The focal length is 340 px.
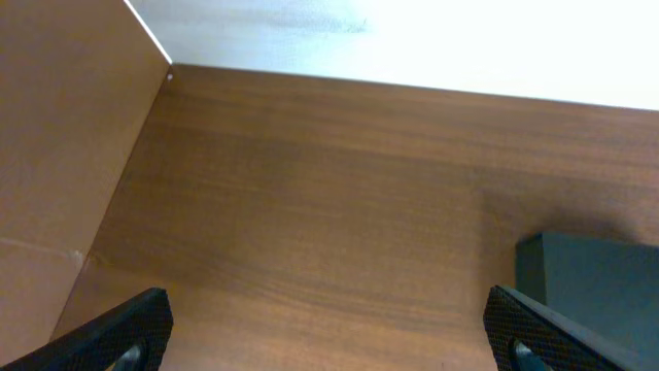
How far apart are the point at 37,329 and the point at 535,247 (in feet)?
2.398

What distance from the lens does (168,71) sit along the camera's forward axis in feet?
2.293

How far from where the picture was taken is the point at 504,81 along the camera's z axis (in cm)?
57.8

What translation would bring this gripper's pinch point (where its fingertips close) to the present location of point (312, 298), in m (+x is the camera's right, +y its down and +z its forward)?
(-0.026, 0.136, 0.410)

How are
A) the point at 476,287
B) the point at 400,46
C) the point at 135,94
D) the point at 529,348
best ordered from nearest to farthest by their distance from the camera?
the point at 529,348
the point at 476,287
the point at 400,46
the point at 135,94

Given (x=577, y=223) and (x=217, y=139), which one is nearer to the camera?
(x=577, y=223)

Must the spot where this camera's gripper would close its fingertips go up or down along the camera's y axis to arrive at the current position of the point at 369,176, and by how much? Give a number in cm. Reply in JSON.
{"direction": "up", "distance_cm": 4.9}

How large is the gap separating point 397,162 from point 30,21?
21.70 inches

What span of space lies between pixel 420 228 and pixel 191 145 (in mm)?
439

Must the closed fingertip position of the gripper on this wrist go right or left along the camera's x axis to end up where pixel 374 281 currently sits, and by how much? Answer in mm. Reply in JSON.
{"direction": "right", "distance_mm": 67}

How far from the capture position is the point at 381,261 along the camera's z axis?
1.696ft

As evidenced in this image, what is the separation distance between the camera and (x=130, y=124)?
2.033 feet

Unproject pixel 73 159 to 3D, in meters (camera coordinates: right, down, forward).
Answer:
(-0.401, -0.042, 0.516)

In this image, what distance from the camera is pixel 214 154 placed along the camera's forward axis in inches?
24.19

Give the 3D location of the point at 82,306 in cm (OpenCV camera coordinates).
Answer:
(-39.8, 19.4, 53.2)

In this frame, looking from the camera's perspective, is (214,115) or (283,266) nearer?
(283,266)

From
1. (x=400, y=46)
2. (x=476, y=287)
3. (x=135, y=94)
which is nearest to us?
(x=476, y=287)

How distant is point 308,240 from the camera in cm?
53.9

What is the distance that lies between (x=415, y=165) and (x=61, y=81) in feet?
1.818

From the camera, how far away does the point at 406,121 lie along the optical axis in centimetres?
60.5

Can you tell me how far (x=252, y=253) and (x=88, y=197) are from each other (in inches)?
11.52

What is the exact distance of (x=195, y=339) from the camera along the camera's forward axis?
49.8 cm

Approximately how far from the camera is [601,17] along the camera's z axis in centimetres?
43.6

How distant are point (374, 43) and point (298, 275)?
39.6cm

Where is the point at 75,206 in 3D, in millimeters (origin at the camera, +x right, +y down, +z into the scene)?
(-410, 33, 532)

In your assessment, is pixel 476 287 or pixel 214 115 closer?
pixel 476 287

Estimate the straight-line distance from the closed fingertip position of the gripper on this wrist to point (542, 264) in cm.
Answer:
43.1
